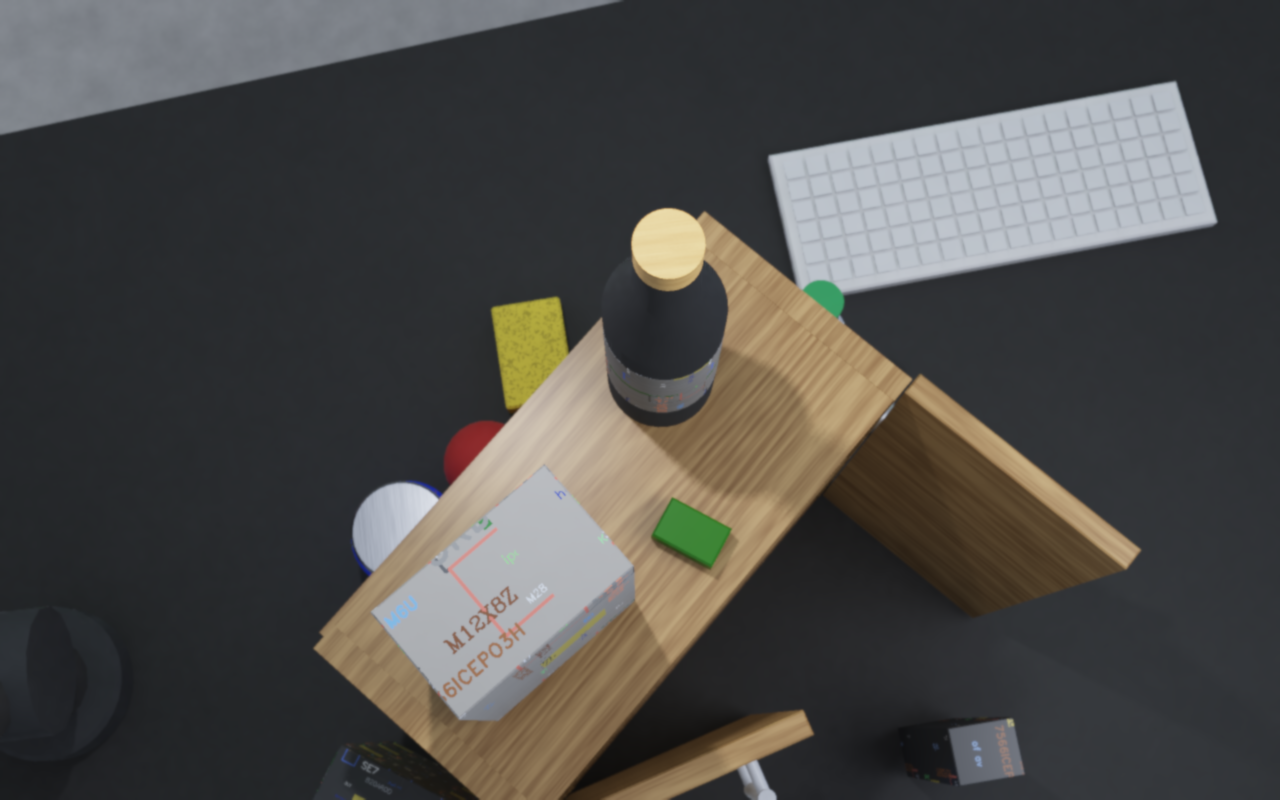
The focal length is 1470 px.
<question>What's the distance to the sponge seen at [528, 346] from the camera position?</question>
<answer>1195 mm</answer>
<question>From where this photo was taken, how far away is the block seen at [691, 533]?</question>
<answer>790 mm</answer>
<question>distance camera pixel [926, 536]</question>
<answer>1060 mm</answer>
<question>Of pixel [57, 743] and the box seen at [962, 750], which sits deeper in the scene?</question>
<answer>pixel [57, 743]</answer>
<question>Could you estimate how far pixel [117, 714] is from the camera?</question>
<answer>1138 mm</answer>
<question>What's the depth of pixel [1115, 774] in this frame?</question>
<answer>1148 mm</answer>
